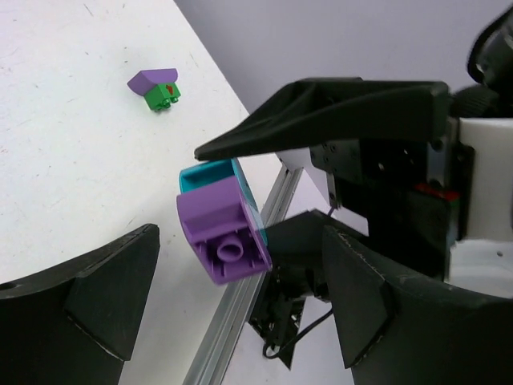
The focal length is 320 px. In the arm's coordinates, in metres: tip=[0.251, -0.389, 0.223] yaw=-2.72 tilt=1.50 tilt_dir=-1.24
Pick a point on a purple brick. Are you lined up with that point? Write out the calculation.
Purple brick: pixel (223, 236)
Spot straight below the gripper: (215, 239)
Error right in the image ~ 0.011 m
Error up in the image ~ 0.007 m
Image right, in the arm's axes = (cos(yaw), sin(yaw)) = (cos(-2.72), sin(-2.72)) = (-0.912, -0.409)
Image up, in the arm's axes = (-sin(yaw), cos(yaw)) = (0.409, -0.912)
Move = error right * image right + error up * image up = 0.011 * (-0.912, -0.409) + 0.007 * (0.409, -0.912) = (-0.007, -0.011) m
New position = tip + move = (0.251, -0.389) + (-0.007, -0.011) = (0.244, -0.400) m
Distance to move = sqrt((-0.007)**2 + (-0.011)**2) = 0.013 m
Lined up (within 0.02 m)? 0.013 < 0.02, so yes
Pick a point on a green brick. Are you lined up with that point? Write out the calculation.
Green brick: pixel (159, 98)
Spot straight below the gripper: (215, 239)
Error right in the image ~ 0.031 m (measured parallel to the ground, though from here the point appears left of the landing spot)
Error up in the image ~ 0.249 m
Image right, in the arm's axes = (cos(yaw), sin(yaw)) = (cos(-2.72), sin(-2.72)) = (-0.912, -0.409)
Image up, in the arm's axes = (-sin(yaw), cos(yaw)) = (0.409, -0.912)
Move = error right * image right + error up * image up = 0.031 * (-0.912, -0.409) + 0.249 * (0.409, -0.912) = (0.074, -0.240) m
New position = tip + move = (0.251, -0.389) + (0.074, -0.240) = (0.325, -0.629) m
Distance to move = sqrt(0.074**2 + (-0.240)**2) = 0.251 m
Lined up (within 0.02 m)? 0.251 >= 0.02, so no
